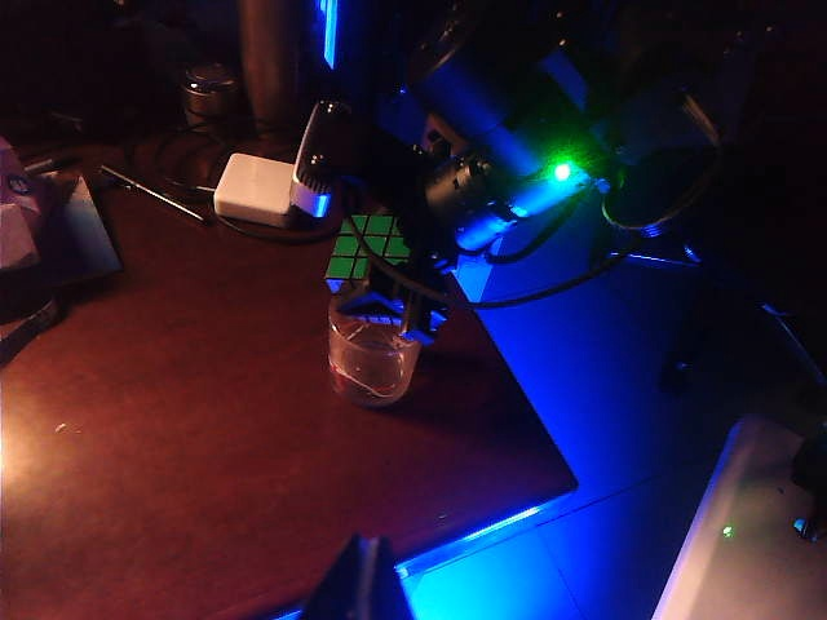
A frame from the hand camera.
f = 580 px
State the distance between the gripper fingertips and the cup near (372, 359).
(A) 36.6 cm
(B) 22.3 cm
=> (A)
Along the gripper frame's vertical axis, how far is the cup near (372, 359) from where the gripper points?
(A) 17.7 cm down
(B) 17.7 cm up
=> (A)
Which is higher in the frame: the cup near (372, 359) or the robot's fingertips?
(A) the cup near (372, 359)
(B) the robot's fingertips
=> (A)
